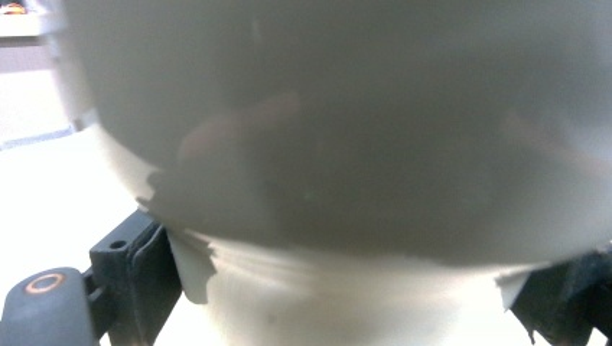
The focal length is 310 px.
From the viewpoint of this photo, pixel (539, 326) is 7.2 centimetres away.
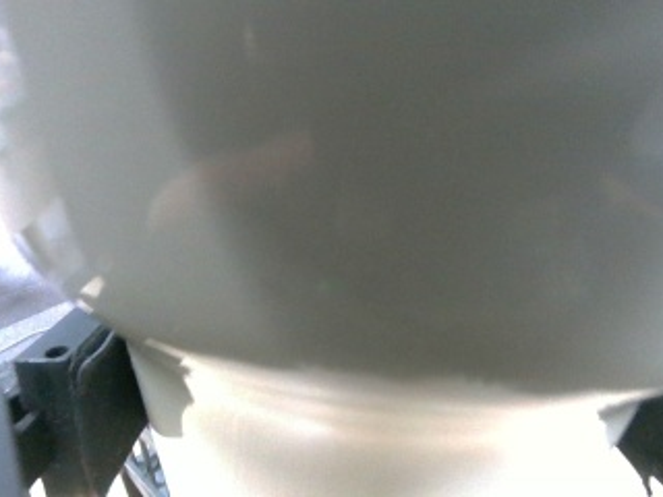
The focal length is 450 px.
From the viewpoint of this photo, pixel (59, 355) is 7.0 centimetres away.
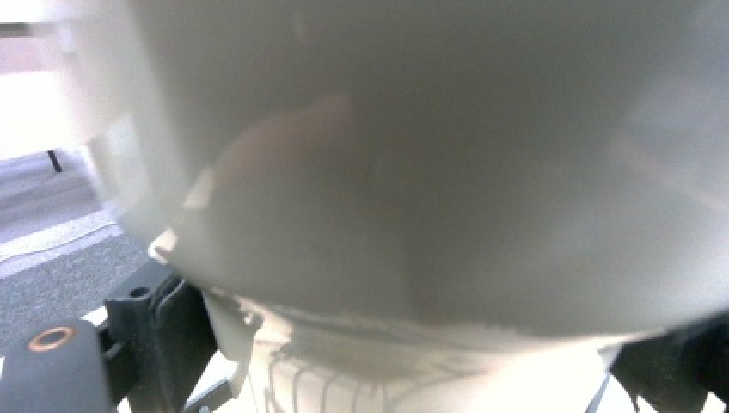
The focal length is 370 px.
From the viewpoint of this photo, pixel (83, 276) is 121.3 centimetres away.
